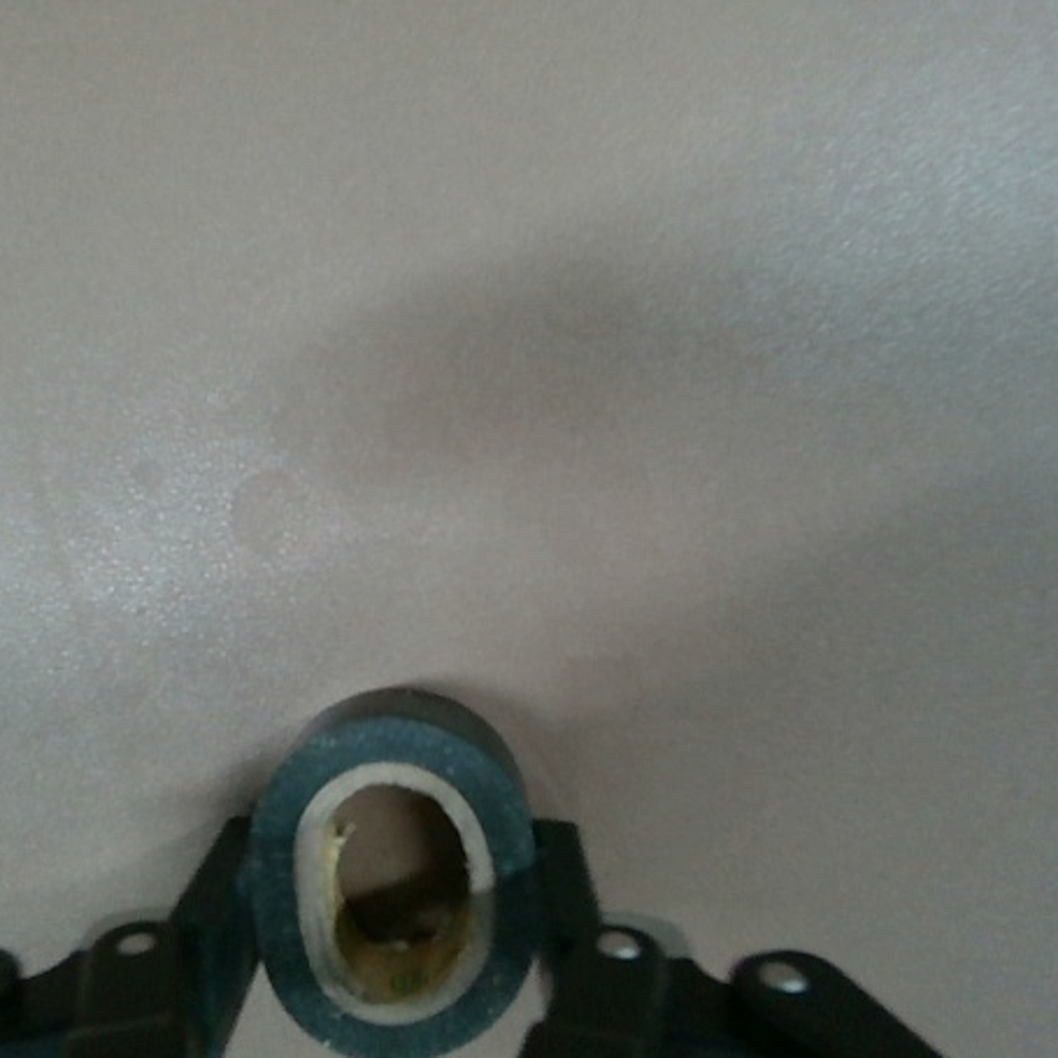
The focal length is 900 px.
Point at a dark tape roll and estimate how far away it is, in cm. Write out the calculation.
Pixel: (384, 1001)
Edge pixels: (252, 881), (531, 870)
Apparent size = sqrt((531 - 252)^2 + (881 - 870)^2) = 279 px
Real size: about 4.2 cm
Distance = focal length * real size / apparent size = 900 * 4.2 / 279 = 13.5 cm
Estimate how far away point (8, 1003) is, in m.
0.11
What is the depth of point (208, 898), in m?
0.13
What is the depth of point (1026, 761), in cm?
15.1
